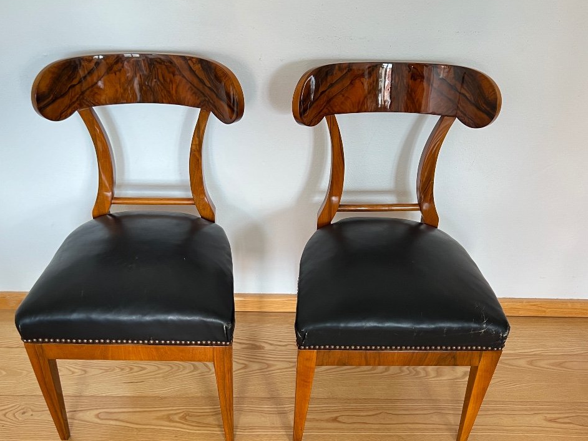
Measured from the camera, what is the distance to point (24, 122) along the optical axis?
1379 millimetres

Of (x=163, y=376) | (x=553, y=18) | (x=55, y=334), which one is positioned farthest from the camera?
(x=163, y=376)

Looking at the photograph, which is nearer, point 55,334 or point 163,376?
point 55,334

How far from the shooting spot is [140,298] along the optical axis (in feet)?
3.50

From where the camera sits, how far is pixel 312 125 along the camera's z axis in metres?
1.24

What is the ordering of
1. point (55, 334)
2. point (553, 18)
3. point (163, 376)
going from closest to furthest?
1. point (55, 334)
2. point (553, 18)
3. point (163, 376)

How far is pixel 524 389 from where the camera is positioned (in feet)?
4.91

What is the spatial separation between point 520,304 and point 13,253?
1.70 metres

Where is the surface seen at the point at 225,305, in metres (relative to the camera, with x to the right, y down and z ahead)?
(-0.15, 0.19, 1.10)

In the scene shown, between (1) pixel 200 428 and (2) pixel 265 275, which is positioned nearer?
(1) pixel 200 428

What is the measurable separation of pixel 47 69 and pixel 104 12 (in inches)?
7.8

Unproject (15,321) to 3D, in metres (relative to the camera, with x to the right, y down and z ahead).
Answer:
(-0.59, 0.21, 1.05)

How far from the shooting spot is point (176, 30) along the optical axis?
4.12 feet

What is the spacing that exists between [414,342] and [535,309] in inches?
35.0

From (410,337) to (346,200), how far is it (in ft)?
1.77

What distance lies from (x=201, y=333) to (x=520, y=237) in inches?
42.4

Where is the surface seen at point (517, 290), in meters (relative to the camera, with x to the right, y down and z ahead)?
(0.76, 0.24, 1.74)

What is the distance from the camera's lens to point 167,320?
105 centimetres

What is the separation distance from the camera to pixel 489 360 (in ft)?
3.73

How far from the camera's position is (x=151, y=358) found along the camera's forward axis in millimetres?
1124

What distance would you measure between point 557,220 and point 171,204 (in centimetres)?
116

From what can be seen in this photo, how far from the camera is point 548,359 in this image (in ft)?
5.27
